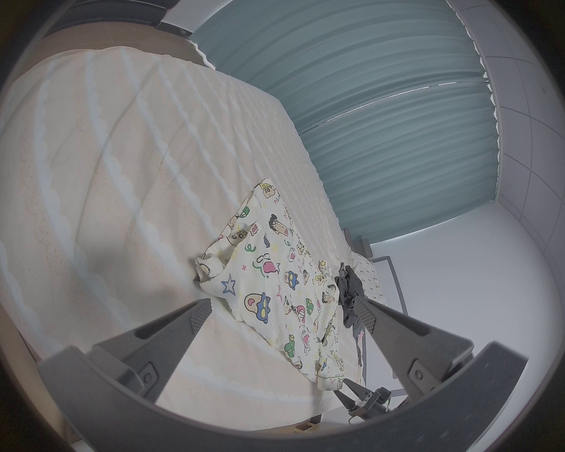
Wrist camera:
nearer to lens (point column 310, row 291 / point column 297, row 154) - point column 310, row 291
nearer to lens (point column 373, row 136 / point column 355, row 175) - point column 373, row 136
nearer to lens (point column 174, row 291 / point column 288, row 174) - point column 174, row 291
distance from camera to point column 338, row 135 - 125.0 centimetres
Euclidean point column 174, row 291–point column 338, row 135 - 158.3 centimetres
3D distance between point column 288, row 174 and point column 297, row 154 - 34.4 centimetres
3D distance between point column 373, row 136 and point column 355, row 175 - 43.2 centimetres
